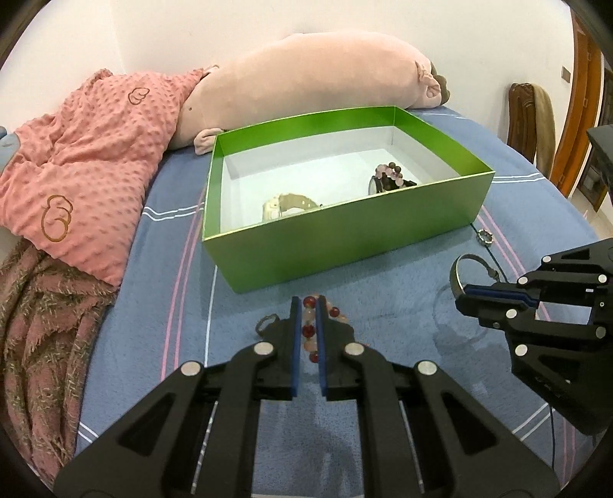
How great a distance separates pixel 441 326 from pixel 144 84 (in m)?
0.634

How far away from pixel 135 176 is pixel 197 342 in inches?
11.80

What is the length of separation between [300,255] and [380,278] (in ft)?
0.240

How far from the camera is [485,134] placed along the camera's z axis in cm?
40.9

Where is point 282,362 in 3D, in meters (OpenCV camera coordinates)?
(-0.008, 0.042, 0.075)

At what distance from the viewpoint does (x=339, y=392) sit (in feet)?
0.214

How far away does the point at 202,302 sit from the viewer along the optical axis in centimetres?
19.6

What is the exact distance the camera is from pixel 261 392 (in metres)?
0.065

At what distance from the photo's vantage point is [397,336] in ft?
0.522

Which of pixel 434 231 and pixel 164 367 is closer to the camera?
pixel 164 367

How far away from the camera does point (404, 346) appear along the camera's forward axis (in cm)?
15.3

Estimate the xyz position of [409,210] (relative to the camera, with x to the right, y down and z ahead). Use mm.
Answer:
(83, -27, 177)

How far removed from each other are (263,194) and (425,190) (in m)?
0.196

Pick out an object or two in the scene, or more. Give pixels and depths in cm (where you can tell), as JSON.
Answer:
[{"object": "green box", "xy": [345, 237], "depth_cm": 17.9}, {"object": "bangle", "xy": [454, 272]}, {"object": "small ring", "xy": [266, 318]}, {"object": "pink plush pillow", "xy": [306, 80], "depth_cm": 37.2}, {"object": "cream watch", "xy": [284, 205]}, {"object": "dark bead bracelet", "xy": [389, 174]}]

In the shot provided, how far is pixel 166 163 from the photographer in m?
0.402

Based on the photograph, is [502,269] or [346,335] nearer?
[346,335]

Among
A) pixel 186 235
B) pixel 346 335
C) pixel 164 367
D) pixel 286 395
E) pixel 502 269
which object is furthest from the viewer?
pixel 186 235

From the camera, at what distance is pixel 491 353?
131 millimetres
